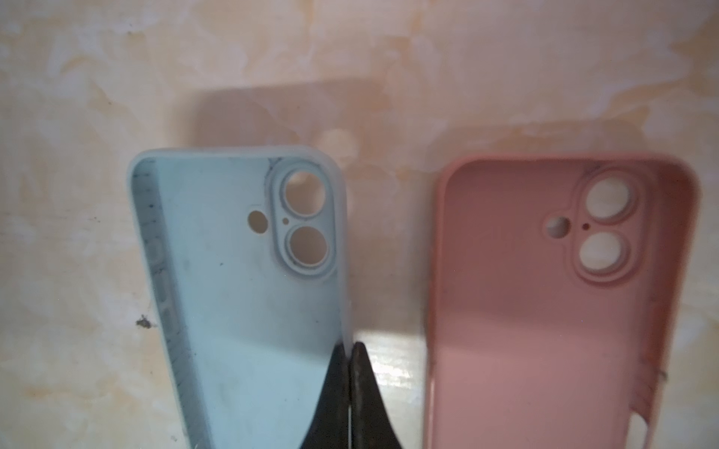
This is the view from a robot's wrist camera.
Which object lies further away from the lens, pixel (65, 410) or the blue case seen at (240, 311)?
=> pixel (65, 410)
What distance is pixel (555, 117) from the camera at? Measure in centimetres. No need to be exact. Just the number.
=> 9
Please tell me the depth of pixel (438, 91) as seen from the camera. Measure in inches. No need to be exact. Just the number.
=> 4
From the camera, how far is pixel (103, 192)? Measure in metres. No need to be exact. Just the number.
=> 0.11
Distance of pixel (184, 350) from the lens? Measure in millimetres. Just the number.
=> 109
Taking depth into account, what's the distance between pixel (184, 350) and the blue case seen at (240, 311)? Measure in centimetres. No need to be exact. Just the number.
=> 4
